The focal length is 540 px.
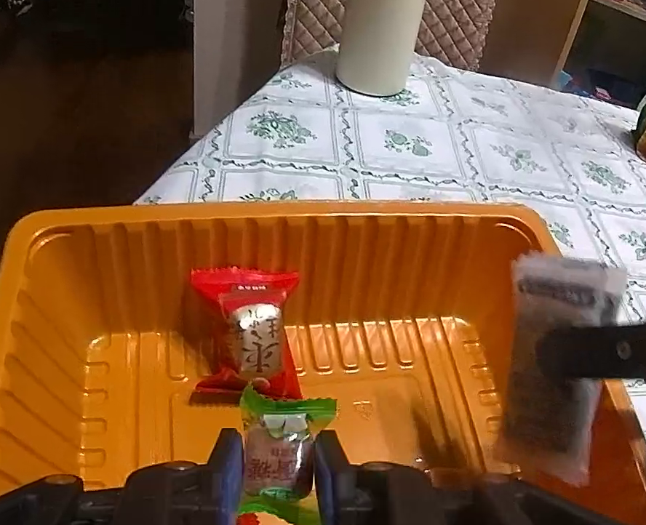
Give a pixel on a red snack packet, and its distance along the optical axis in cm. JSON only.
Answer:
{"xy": [248, 334], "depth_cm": 23.7}

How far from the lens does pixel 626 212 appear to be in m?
0.426

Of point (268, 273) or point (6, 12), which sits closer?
point (268, 273)

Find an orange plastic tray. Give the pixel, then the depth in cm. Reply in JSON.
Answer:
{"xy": [368, 254], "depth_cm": 27.3}

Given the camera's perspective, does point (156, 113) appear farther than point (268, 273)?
Yes

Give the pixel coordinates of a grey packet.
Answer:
(550, 425)

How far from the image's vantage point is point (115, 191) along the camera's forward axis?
55.82 inches

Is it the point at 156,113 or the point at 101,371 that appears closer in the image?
the point at 101,371

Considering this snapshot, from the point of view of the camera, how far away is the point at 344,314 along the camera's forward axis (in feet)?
0.956

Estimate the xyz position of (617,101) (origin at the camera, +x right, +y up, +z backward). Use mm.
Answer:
(736, 412, -1168)

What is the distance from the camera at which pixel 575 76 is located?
1.162 meters

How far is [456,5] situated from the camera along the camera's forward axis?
1.025 metres

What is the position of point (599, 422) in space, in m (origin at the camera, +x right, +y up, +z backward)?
(0.126, -0.069, -0.214)

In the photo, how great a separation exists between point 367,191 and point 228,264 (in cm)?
15.3

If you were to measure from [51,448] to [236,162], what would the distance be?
0.796 feet

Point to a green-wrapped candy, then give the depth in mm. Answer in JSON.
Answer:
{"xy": [281, 457], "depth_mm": 134}

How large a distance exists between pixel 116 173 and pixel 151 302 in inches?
52.87

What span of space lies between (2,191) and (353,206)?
4.826 feet

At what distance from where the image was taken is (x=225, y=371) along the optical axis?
0.795 feet

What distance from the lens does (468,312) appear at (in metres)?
0.306

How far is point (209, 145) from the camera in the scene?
0.395m
